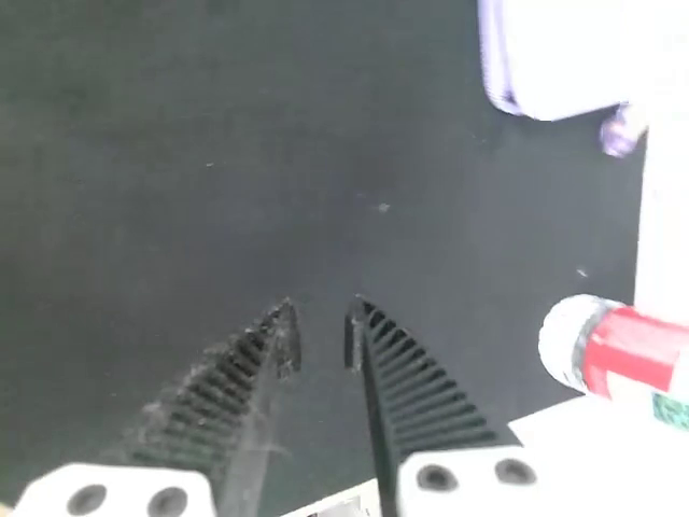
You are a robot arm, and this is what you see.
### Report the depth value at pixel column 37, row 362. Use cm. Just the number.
19.4

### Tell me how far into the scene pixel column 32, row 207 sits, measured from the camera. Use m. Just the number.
0.186

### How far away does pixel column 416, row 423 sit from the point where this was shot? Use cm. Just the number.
8.9

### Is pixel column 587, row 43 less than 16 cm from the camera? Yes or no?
no

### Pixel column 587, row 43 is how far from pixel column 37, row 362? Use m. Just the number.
0.328

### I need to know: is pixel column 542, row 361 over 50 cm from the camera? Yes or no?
no

